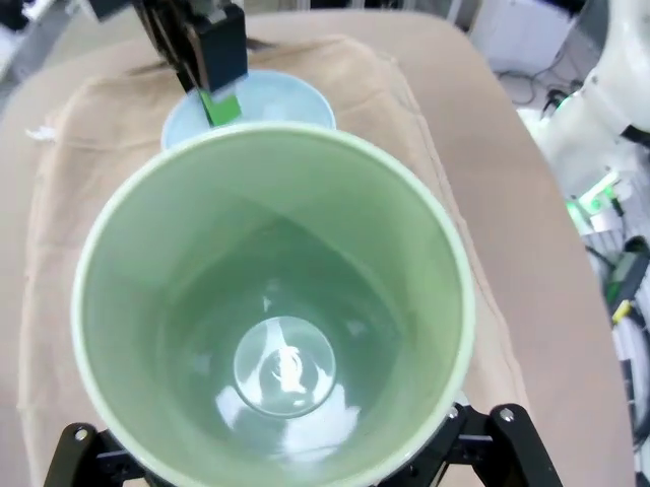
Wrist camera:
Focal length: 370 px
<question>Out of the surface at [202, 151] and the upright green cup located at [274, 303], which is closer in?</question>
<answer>The surface at [202, 151]</answer>
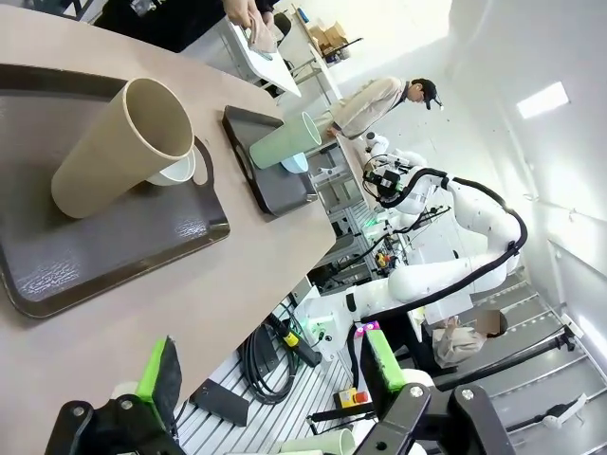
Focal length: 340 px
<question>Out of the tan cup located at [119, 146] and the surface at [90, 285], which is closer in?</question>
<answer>The tan cup located at [119, 146]</answer>
